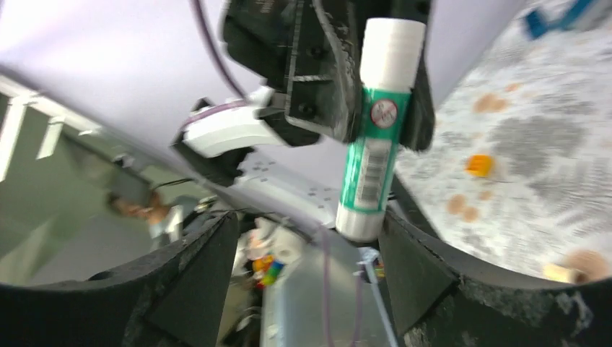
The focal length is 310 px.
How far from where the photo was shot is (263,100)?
13.28 inches

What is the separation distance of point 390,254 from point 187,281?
7.6 cm

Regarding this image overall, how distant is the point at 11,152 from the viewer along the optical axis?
243.2cm

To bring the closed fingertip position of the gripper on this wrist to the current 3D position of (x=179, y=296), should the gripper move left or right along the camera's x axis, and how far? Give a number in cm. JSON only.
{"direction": "left", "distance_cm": 3.4}

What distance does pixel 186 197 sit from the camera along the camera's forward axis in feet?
2.876

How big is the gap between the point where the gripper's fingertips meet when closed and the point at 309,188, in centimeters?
40.4

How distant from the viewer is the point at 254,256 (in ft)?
4.072

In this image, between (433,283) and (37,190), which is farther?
(37,190)

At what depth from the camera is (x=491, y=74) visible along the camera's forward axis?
61.9 centimetres

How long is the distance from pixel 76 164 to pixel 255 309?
219.4cm

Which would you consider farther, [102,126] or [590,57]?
[102,126]

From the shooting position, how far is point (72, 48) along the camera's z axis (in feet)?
2.276

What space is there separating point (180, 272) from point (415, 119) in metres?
0.086

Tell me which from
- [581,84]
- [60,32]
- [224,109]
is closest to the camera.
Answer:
[224,109]

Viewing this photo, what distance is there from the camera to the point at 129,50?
0.704 metres

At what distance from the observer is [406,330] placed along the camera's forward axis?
0.105 m

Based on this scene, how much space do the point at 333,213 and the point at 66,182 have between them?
2.899 meters

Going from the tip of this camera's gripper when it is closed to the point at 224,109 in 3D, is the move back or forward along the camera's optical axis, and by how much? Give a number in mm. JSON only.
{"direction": "forward", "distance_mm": 250}

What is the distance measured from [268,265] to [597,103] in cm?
94.3

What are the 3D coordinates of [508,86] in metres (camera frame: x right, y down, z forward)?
(0.365, -0.166, 0.565)

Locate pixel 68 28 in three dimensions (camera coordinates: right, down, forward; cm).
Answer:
(-52.7, -32.5, 67.5)

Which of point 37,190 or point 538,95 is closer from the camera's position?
point 538,95

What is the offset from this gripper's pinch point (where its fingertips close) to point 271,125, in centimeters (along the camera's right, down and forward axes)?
(-4.0, -7.4, 19.0)

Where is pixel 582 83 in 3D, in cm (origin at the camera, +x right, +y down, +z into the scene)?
(39.2, -13.4, 44.2)

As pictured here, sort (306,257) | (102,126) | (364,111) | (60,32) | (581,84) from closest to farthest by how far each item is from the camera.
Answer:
(364,111) < (581,84) < (60,32) < (102,126) < (306,257)

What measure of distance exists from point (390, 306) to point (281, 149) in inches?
18.93

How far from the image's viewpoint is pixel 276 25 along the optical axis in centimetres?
23.2
